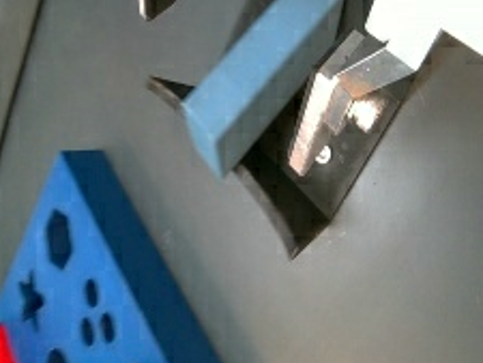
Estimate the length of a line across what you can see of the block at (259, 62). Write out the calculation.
True size ≈ 4.4 cm
Edge pixels: (236, 42), (292, 92)
Size in pixels = √((292 − 236)² + (92 − 42)²) = 75 px
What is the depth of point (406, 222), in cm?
20.2
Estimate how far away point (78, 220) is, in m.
0.294
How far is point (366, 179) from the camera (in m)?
0.214
